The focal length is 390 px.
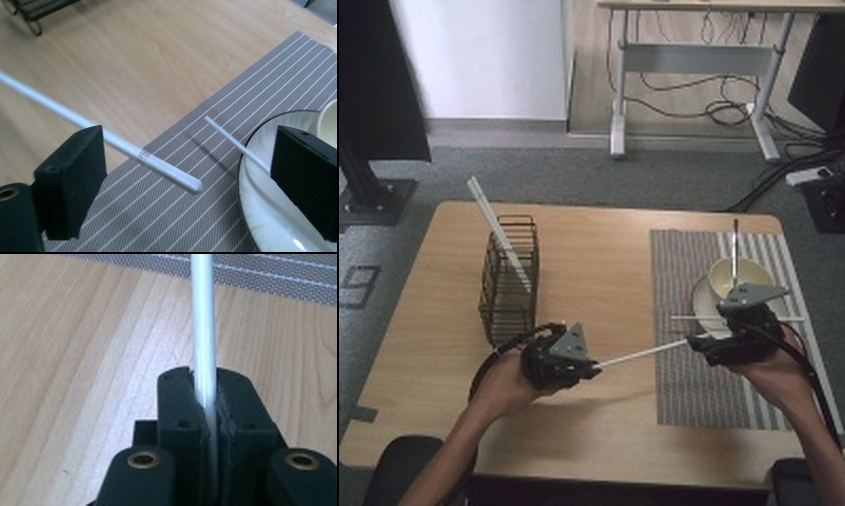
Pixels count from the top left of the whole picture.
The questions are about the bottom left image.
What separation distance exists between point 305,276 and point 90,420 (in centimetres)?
13.6

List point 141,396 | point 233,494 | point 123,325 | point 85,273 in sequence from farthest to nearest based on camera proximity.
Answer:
point 85,273 → point 123,325 → point 141,396 → point 233,494

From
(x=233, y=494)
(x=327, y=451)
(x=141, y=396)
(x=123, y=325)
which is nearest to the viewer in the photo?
(x=233, y=494)

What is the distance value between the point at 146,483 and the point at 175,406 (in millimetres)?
26

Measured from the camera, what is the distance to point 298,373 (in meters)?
0.187

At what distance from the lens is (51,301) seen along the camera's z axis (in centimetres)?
22.4

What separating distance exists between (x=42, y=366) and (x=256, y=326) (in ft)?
0.368

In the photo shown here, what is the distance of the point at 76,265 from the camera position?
234mm

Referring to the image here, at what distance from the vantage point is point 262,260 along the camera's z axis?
0.221m

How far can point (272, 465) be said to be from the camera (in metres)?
0.074

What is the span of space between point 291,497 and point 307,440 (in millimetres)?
114

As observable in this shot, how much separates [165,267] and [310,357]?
0.314 ft

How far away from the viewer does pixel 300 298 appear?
0.678 feet

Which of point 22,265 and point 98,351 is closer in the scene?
point 98,351

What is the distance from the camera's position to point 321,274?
0.212 meters

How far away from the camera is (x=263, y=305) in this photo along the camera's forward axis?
0.207 metres

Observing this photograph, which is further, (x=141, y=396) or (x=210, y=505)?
(x=141, y=396)

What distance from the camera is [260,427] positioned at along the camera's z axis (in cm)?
8.1

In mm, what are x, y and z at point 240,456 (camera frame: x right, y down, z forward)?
(15, 16, 81)

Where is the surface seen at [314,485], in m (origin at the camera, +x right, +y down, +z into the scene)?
(0.026, 0.019, 0.068)

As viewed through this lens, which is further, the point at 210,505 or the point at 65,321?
the point at 65,321

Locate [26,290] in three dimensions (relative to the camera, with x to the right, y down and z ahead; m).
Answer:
(-0.082, -0.051, 0.229)

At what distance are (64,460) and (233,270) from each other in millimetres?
135
